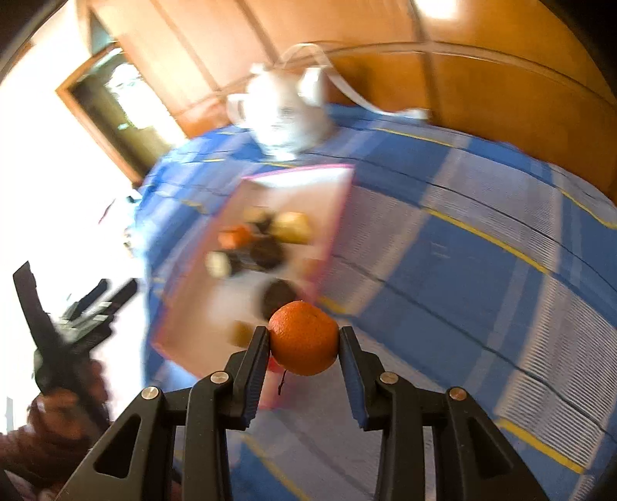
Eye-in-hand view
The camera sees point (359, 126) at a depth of 401 millimetres.
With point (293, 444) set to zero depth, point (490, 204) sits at 47 millimetres.
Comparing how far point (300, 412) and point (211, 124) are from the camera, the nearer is point (300, 412).
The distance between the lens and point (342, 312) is 220 millimetres.
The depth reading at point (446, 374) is 154 millimetres.
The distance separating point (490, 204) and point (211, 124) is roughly 1189 millimetres.
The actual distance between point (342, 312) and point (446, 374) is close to 113 millimetres.
